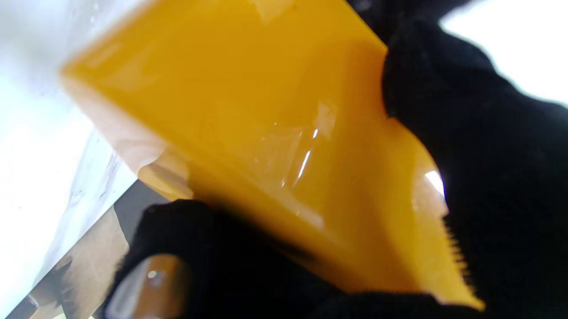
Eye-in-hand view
With pixel (1, 121) set to zero depth, pixel (82, 248) sits at 309 millimeters.
In this image, the depth of pixel (124, 235) is roughly 486 millimeters.
The picture puts pixel (110, 245) at a depth of 482 millimeters.
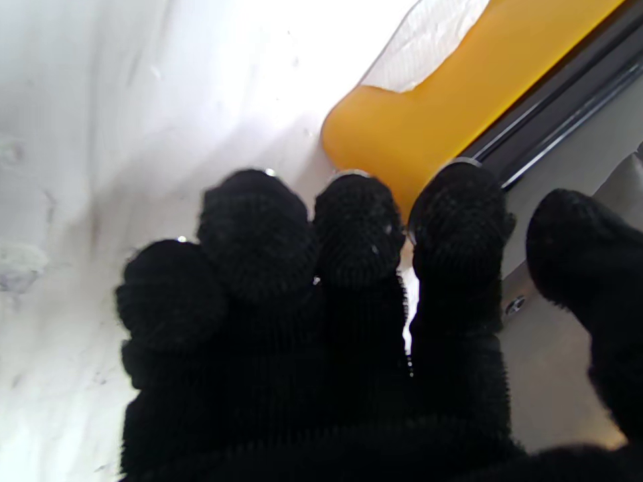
With pixel (481, 207) set to zero depth, pixel (219, 91) sits at 49 millimeters.
In this image, the depth of pixel (18, 57) is roughly 94 millimeters.
The picture puts pixel (333, 40) at a depth of 126 millimeters.
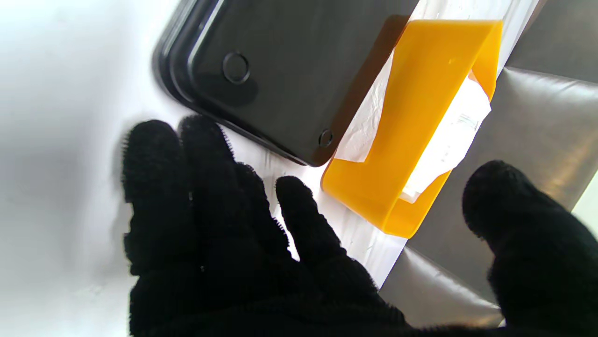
In this image, the depth of pixel (15, 254) is roughly 91 millimeters.
The picture puts pixel (320, 106) at a depth of 151 millimeters.
